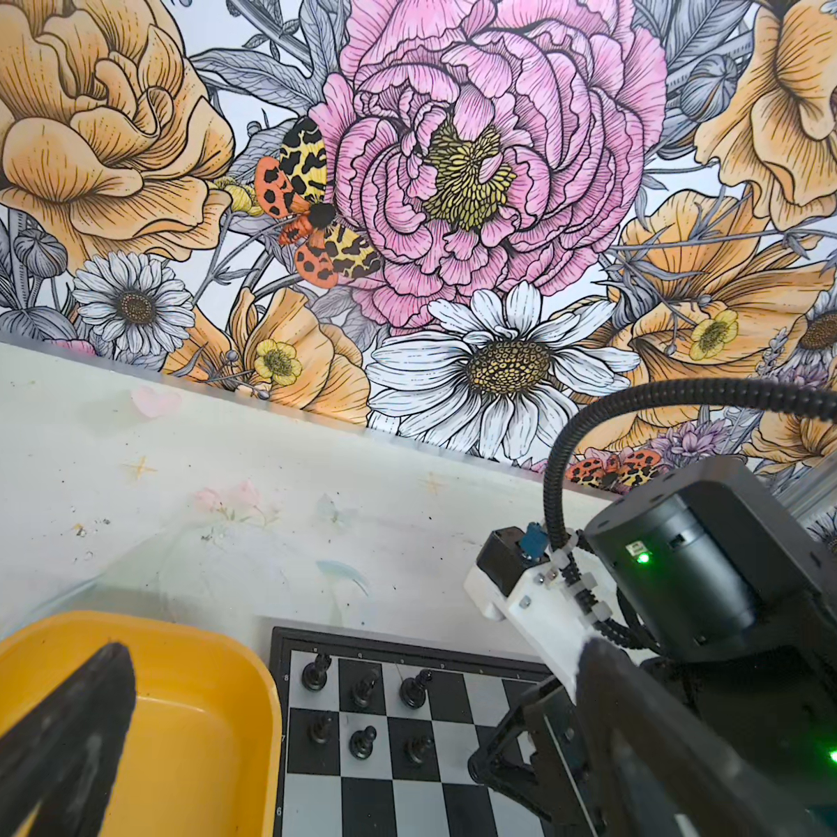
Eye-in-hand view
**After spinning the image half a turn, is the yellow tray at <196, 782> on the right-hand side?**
Yes

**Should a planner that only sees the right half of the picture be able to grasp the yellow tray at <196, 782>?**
No

